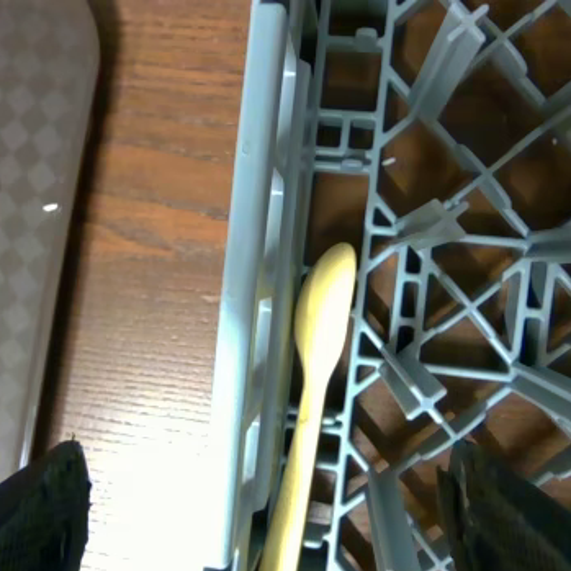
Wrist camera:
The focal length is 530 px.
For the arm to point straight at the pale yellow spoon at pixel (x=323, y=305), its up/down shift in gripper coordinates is 20 millimetres down.
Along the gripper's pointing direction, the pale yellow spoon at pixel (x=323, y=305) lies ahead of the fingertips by 116 millimetres.
